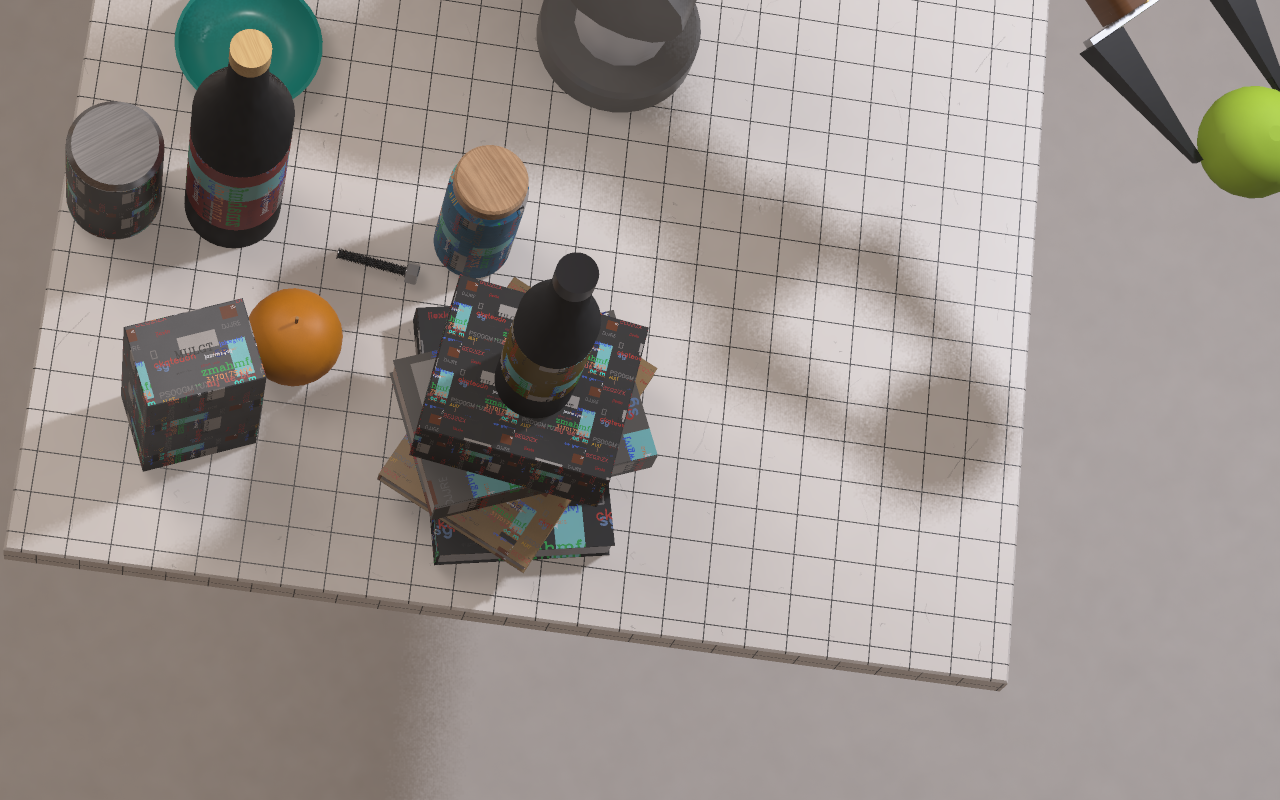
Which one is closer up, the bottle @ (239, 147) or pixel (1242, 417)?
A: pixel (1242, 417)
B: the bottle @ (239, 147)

B

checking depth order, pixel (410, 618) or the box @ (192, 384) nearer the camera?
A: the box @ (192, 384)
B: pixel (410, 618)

A

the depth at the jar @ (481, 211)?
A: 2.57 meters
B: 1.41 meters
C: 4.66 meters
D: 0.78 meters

A

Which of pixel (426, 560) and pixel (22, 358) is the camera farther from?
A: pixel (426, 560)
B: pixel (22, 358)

B

